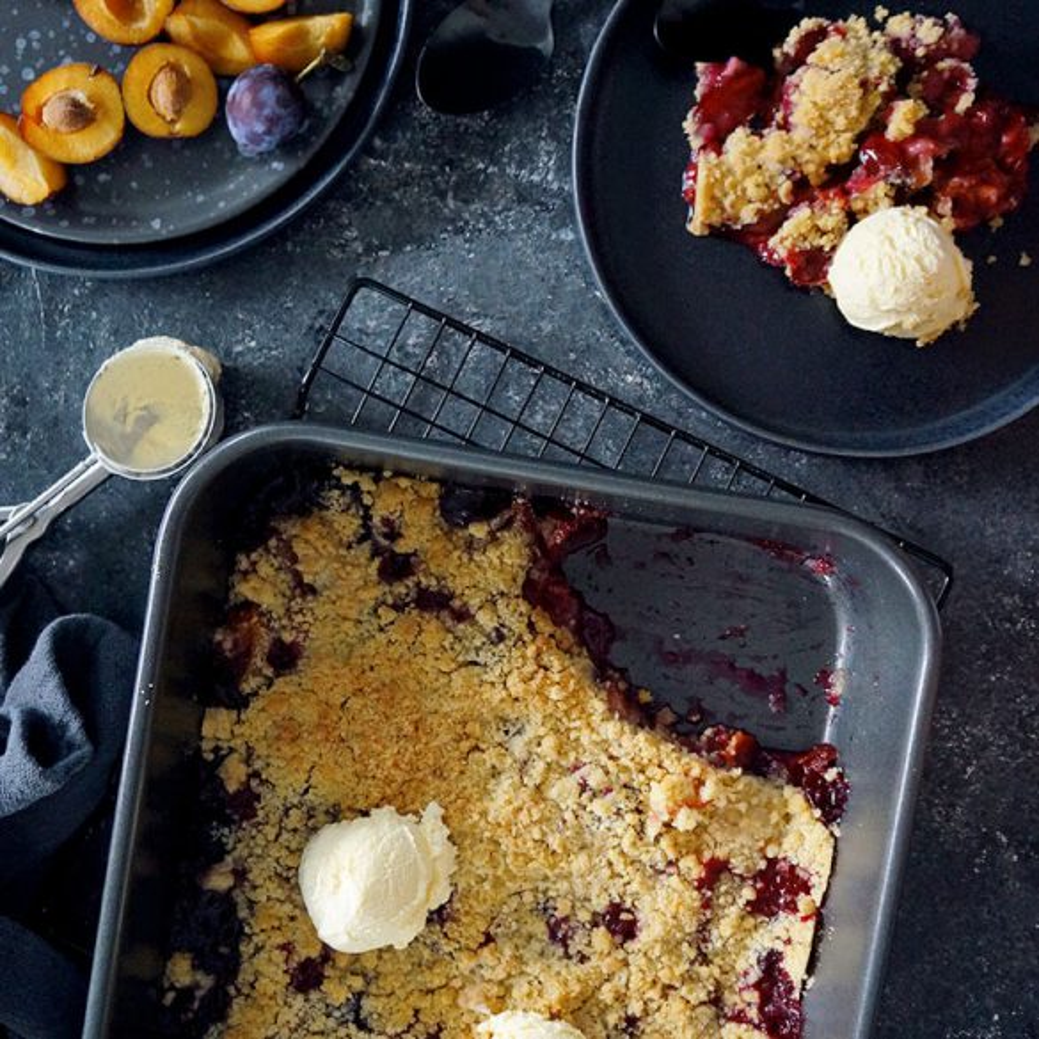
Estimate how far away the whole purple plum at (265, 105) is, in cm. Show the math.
Edges: (257, 65), (257, 157)
Real size ≈ 3.4 cm
Size in pixels = 157 - 65 = 92 px
Focal length ≈ 2110 px
Distance = focal length * real size / size in pixels = 2110 * 3.4 / 92 = 78.0 cm
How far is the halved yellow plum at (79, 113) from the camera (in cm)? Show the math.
Edges: (19, 117), (125, 116)
Real size ≈ 4.0 cm
Size in pixels = sqrt((125 - 19)^2 + (117 - 116)^2) = 106 px
Distance = focal length * real size / size in pixels = 2110 * 4.0 / 106 = 79.6 cm
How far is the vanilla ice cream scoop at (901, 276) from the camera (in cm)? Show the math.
Edges: (826, 278), (972, 278)
Real size ≈ 5.3 cm
Size in pixels = 972 - 826 = 146 px
Distance = focal length * real size / size in pixels = 2110 * 5.3 / 146 = 76.6 cm
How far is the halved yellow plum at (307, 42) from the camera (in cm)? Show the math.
Edges: (248, 42), (352, 30)
Real size ≈ 3.9 cm
Size in pixels = sqrt((352 - 248)^2 + (42 - 30)^2) = 105 px
Distance = focal length * real size / size in pixels = 2110 * 3.9 / 105 = 78.4 cm
